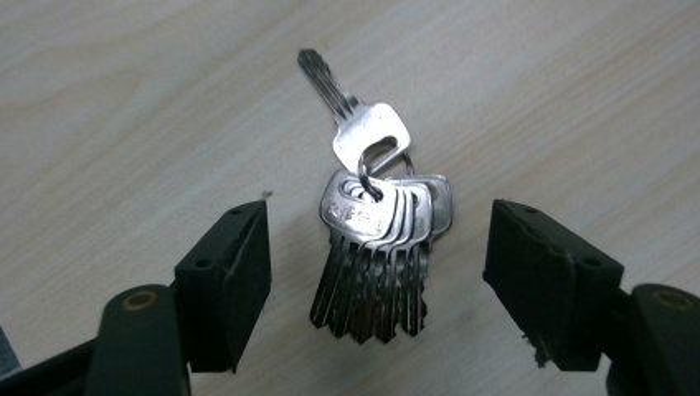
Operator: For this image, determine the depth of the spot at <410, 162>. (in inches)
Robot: Somewhere near 5.0 inches.
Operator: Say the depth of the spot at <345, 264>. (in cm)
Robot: I'd say 12.3 centimeters.
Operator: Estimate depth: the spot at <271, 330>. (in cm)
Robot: 12.3 centimeters or so.
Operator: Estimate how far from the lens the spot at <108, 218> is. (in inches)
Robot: 5.0 inches or so.
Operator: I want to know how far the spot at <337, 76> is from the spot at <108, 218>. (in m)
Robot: I'd say 0.097 meters.
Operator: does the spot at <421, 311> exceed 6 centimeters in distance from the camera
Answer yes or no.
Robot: Yes
